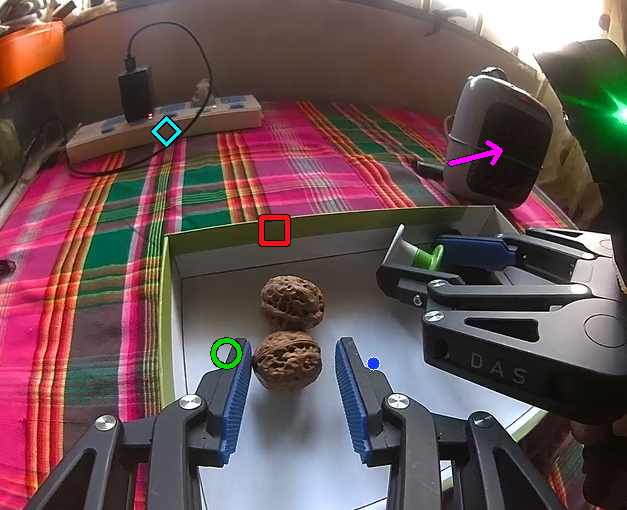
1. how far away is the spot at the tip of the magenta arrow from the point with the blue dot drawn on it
9.1 in.
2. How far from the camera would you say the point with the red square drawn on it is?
6.2 in.
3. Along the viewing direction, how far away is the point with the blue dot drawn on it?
5.4 in.
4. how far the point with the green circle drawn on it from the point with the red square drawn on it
2.8 in.
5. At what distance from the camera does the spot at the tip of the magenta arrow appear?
8.7 in.
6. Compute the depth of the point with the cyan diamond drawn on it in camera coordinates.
11.2 in.
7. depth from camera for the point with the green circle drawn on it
5.1 in.
